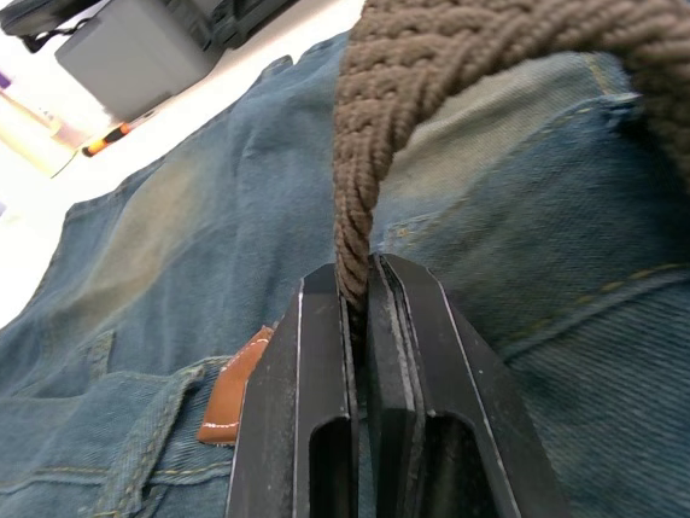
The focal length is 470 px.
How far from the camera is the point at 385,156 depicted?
2.79 inches

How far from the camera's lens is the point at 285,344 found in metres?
0.069

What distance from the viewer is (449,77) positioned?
6.5 cm

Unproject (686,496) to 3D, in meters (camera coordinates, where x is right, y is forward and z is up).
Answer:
(0.052, 0.074, -0.036)

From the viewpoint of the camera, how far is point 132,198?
1.316 feet

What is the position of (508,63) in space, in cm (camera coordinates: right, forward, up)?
(2.2, 6.4, 2.7)

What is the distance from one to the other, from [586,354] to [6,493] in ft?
0.760

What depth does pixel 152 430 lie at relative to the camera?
0.157 metres

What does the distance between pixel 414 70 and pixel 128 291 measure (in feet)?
0.885

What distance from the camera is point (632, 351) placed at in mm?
84

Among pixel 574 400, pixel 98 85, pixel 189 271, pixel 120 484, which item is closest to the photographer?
pixel 574 400

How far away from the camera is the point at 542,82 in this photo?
15.5 centimetres

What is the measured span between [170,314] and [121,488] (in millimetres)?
92

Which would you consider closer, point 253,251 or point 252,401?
point 252,401

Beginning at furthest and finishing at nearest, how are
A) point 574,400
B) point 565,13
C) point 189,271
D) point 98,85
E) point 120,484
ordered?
point 98,85
point 189,271
point 120,484
point 574,400
point 565,13

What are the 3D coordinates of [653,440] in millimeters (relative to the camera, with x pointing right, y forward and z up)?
(51, 79, -30)

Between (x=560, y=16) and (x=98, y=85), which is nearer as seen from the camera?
(x=560, y=16)

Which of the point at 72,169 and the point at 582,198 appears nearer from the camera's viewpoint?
the point at 582,198

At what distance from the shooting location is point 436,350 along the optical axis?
0.066m

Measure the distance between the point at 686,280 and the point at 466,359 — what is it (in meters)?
0.047

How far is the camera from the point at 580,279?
0.303 feet

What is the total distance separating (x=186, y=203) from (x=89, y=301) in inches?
3.60

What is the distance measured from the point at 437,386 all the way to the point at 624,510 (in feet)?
0.143
